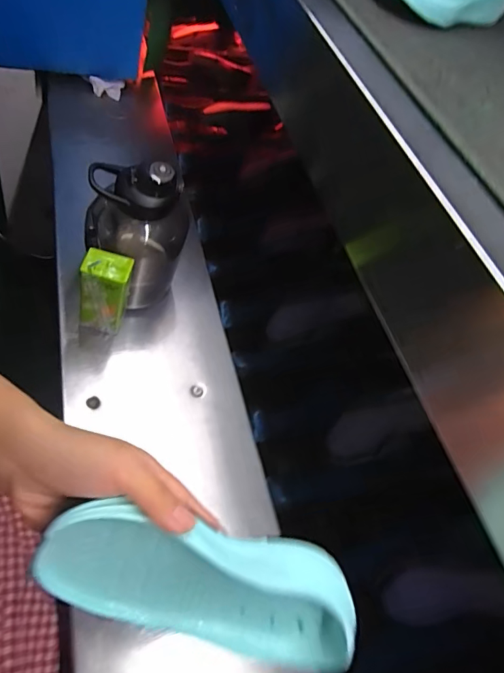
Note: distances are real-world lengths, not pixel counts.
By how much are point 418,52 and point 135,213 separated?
337mm

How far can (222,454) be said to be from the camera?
1.956 ft

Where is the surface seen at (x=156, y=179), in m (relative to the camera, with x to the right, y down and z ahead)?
(-0.114, -0.186, 0.493)

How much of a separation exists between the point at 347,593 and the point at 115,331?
43.7 centimetres

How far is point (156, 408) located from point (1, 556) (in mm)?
228

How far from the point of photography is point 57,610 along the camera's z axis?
0.499 meters

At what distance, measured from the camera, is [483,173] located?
321 mm

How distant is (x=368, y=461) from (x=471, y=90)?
49.4 centimetres

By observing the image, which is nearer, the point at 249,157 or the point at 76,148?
the point at 76,148

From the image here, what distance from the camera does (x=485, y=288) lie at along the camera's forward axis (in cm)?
53.0

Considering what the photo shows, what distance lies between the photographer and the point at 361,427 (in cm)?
70.6

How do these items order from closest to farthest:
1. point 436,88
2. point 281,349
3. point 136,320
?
point 436,88
point 136,320
point 281,349

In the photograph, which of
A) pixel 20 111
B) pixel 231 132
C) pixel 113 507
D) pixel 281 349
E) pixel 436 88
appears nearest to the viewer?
pixel 113 507

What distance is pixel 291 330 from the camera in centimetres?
76.9

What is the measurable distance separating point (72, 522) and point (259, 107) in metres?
1.047

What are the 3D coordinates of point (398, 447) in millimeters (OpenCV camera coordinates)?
(206, 151, 704)

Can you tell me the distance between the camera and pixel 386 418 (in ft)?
2.346

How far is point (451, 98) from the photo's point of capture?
0.372 m

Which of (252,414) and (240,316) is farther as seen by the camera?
(240,316)

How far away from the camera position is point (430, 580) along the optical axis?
62.8 cm

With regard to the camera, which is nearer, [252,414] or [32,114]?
[252,414]

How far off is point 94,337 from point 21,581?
0.286 m

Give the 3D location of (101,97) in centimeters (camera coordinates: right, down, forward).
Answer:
(-32.7, -52.0, 87.4)
